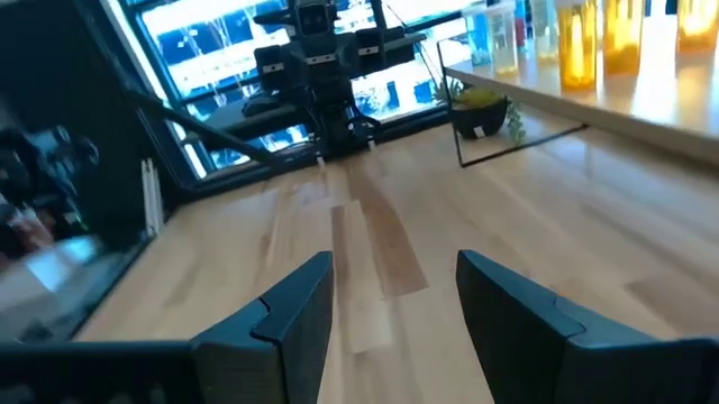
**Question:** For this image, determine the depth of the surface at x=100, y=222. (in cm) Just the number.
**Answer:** 71.2

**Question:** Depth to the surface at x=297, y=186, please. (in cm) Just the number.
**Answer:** 65.4

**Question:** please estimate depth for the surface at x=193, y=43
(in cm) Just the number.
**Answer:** 232.6

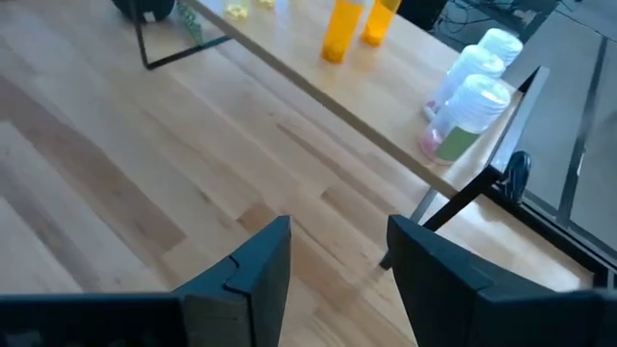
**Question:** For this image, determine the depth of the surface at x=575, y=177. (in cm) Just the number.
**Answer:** 203.7

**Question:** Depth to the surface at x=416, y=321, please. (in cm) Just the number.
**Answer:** 8.3

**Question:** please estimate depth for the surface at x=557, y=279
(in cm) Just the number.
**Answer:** 39.4

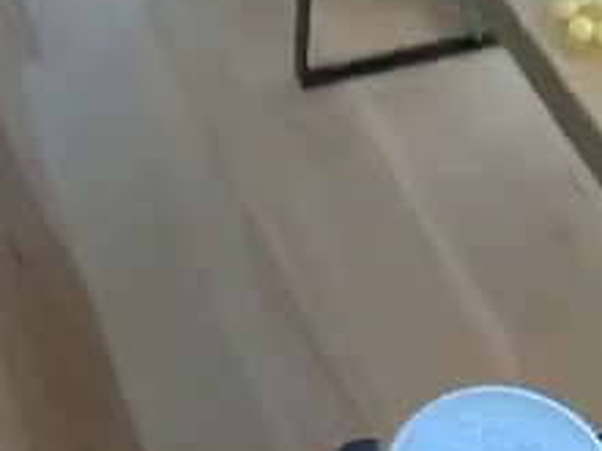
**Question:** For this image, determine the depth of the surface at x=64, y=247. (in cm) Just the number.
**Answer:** 35.9

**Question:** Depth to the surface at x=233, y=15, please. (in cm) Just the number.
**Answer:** 44.9

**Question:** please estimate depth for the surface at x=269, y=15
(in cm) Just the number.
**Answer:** 45.0

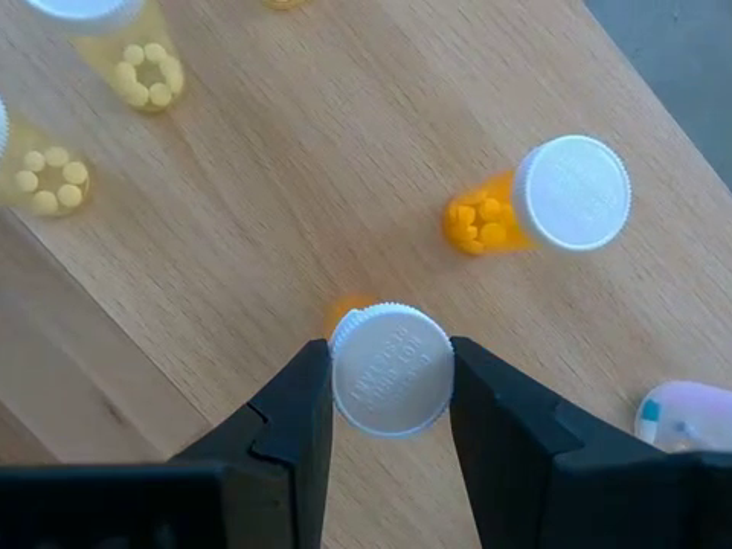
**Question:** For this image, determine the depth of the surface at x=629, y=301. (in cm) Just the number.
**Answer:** 18.3

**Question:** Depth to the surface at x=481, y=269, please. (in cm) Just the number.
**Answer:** 17.4

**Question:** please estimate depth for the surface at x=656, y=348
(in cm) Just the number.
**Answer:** 18.5

